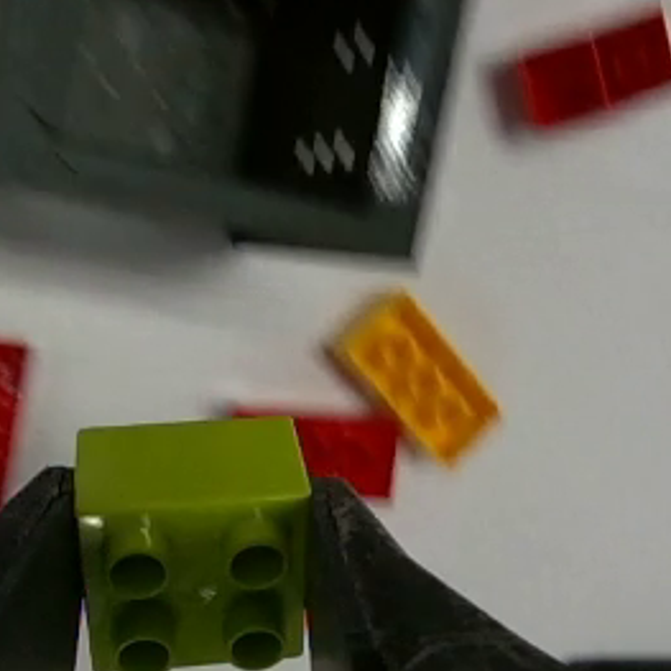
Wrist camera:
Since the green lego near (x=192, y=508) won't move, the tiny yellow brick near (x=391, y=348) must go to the left in the image to meet it.
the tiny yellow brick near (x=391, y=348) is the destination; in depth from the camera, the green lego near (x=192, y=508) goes farther
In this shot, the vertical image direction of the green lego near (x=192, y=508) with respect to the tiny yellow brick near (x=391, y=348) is down.
